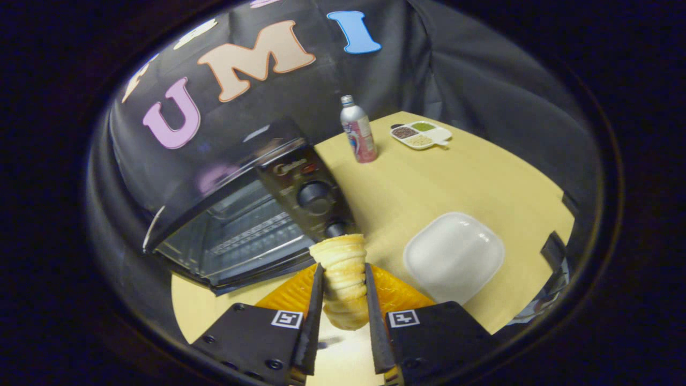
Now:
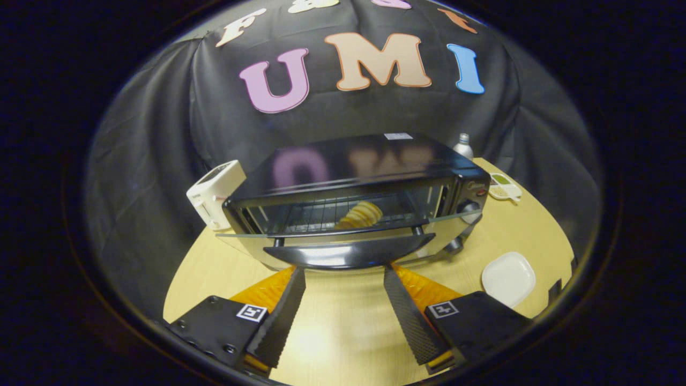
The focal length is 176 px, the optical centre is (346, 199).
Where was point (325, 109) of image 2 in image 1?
[220, 124]
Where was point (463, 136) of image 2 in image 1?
[345, 98]
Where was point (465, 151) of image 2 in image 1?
[354, 114]
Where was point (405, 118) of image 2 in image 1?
[299, 101]
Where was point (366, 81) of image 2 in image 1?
[246, 83]
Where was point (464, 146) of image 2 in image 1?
[351, 108]
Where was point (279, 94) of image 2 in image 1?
[178, 127]
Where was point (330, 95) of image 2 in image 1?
[219, 110]
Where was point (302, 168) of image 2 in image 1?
[176, 204]
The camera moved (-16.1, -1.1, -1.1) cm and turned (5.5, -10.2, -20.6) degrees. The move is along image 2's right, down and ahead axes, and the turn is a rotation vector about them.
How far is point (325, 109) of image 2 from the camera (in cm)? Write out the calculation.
In image 1: (220, 124)
Lens distortion: too large to triangulate
Depth ≈ 55.7 cm
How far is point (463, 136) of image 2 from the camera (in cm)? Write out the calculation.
In image 1: (345, 98)
Lens distortion: too large to triangulate
Depth ≈ 35.8 cm
